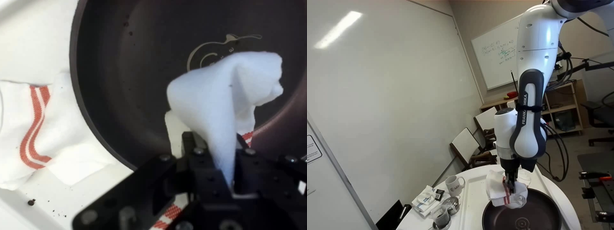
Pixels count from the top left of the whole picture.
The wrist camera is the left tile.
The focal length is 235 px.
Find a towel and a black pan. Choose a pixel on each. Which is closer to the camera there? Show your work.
Towel: pixel (207, 93), depth ≈ 12.9 cm
Black pan: pixel (134, 83), depth ≈ 29.8 cm
Depths: 12.9 < 29.8
Closer: towel
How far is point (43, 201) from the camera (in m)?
0.397
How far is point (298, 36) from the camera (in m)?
0.276
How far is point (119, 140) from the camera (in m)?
0.299
